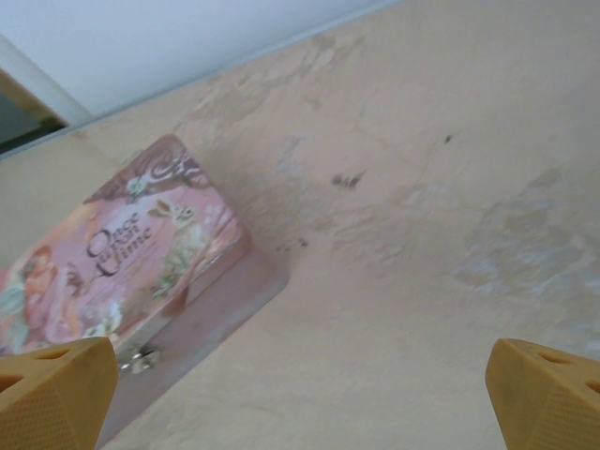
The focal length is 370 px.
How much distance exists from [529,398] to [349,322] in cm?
21.1

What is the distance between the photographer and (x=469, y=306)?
0.257 meters

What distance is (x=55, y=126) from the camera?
789 millimetres

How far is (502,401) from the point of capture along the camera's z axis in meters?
0.088

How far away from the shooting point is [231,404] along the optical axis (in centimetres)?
28.8

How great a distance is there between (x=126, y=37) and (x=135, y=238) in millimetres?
483

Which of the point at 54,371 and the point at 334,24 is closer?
the point at 54,371

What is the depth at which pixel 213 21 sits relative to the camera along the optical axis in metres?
0.596

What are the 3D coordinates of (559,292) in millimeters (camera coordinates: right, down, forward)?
(171, 46, 240)

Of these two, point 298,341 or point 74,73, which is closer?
point 298,341

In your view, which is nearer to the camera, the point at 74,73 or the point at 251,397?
the point at 251,397

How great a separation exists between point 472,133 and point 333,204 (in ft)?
0.459

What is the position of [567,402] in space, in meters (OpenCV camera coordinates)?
(0.050, 0.033, 0.067)

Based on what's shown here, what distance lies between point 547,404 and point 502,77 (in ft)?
1.166

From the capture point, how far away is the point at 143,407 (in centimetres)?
31.6

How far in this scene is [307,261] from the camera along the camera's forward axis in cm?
32.8

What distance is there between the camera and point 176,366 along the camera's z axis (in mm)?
302
